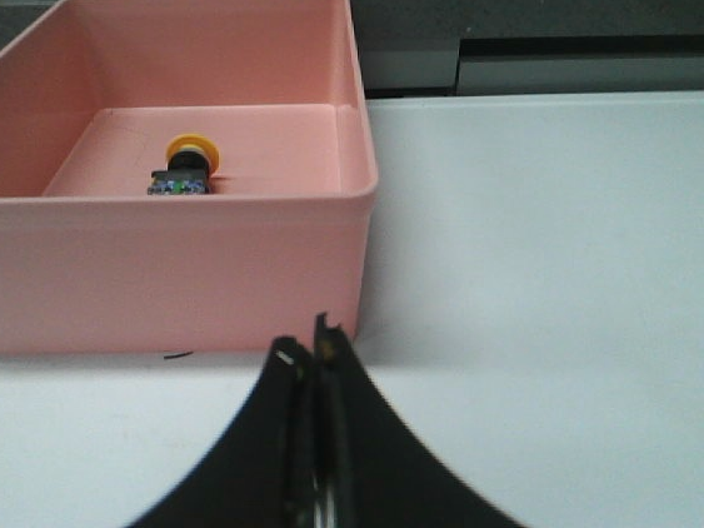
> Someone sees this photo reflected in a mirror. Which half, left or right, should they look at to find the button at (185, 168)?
Right
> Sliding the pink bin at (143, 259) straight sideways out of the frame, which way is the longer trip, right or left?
Right
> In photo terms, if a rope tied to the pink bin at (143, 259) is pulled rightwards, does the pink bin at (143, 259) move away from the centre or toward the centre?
Toward the centre
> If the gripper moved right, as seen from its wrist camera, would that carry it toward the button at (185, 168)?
No
